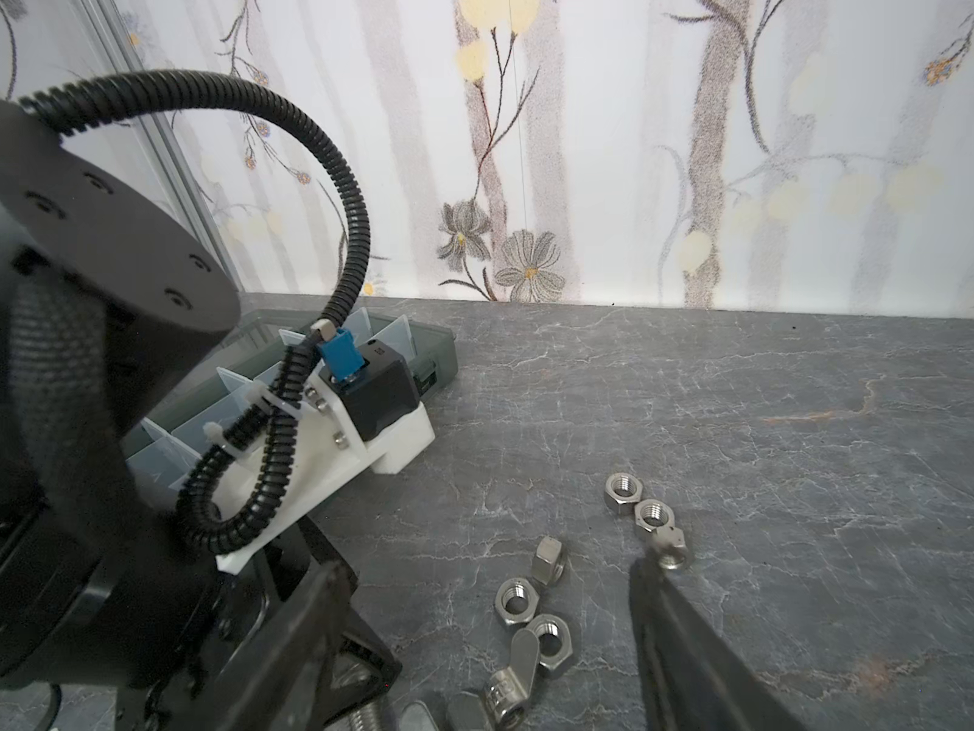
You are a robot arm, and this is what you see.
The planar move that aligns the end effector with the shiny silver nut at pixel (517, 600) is 2.3 centimeters right and 14.5 centimeters down.
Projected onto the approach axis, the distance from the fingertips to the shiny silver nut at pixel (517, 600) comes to 9.7 centimeters.
